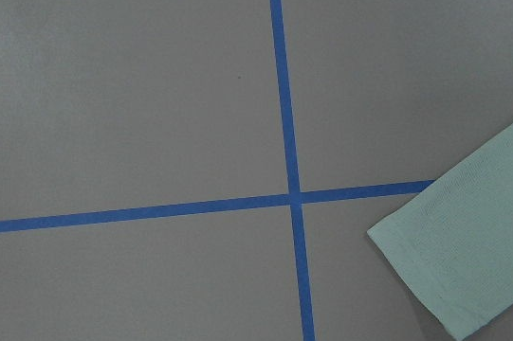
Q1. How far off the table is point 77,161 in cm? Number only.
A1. 0.0

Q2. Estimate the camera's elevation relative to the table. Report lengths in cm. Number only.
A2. 38.9

